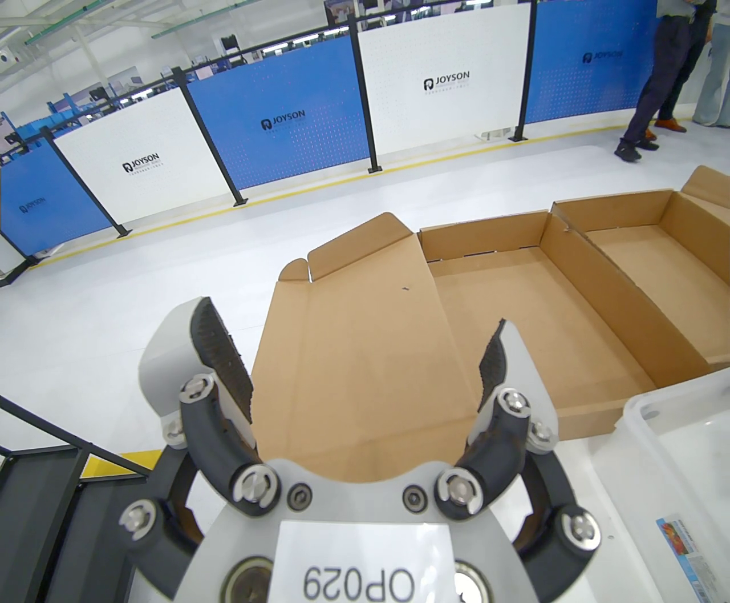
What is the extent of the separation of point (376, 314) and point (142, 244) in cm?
309.1

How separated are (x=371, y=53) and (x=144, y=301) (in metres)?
2.59

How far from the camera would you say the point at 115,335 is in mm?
1657

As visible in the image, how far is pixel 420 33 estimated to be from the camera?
200.6cm

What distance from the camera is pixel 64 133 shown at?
2.21 metres

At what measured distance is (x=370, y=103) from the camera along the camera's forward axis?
92.40 inches

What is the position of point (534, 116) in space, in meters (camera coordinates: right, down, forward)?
(1.690, -1.781, 2.417)

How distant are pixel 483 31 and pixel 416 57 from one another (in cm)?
55.7

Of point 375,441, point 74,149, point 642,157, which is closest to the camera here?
point 375,441

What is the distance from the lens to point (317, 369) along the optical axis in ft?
1.13

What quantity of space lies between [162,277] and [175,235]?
70.8 cm

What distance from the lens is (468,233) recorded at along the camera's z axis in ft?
1.53

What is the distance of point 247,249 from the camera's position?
208.4 cm

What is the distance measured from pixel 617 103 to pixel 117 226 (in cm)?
524.6

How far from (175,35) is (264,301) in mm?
3502

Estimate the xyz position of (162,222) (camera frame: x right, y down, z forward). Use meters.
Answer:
(-2.059, -0.907, 2.868)

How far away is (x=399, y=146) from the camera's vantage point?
2612mm

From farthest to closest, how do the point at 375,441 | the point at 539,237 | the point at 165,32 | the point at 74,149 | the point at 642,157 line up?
the point at 165,32 > the point at 74,149 > the point at 642,157 > the point at 539,237 > the point at 375,441

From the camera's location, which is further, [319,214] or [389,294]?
[319,214]

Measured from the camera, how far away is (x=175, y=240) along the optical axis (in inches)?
97.39

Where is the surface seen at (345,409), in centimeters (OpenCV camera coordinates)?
(-0.8, 10.8, 28.7)

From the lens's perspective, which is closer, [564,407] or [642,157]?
[564,407]

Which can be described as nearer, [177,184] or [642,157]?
[642,157]
